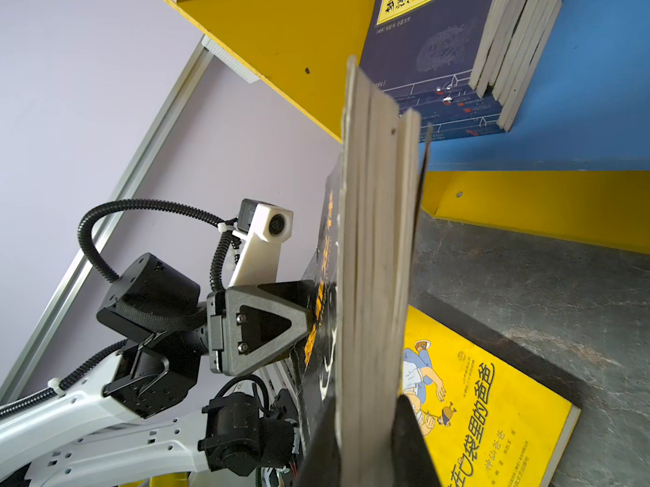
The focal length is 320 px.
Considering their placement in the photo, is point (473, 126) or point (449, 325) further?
point (449, 325)

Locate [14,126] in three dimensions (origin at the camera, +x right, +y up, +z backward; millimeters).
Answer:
(-492, 178, -571)

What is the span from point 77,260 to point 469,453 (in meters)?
0.680

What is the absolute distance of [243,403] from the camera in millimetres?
495

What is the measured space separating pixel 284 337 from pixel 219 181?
1.712ft

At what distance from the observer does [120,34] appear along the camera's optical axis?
58.7 centimetres

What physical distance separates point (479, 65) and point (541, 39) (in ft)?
0.284

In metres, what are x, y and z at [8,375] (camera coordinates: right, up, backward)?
(-0.543, -0.213, -0.630)

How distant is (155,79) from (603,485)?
2.615 feet

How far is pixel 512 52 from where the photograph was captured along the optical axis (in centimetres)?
23.3

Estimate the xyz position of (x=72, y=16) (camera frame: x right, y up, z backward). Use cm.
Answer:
(-40.5, 34.7, -56.1)

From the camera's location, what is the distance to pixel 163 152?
0.650m

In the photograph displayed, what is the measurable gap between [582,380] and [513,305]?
91mm

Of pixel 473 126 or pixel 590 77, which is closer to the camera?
pixel 590 77

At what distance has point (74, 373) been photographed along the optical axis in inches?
14.86

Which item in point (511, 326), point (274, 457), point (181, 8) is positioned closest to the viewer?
point (181, 8)

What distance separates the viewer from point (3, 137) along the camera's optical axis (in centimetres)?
57.0

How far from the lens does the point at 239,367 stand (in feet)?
0.857

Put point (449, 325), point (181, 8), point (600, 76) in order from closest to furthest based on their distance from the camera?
1. point (600, 76)
2. point (181, 8)
3. point (449, 325)

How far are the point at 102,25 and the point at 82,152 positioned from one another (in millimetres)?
204

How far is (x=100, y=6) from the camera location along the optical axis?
1.869 ft

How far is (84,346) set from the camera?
67.9cm

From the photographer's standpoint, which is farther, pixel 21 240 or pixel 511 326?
pixel 21 240
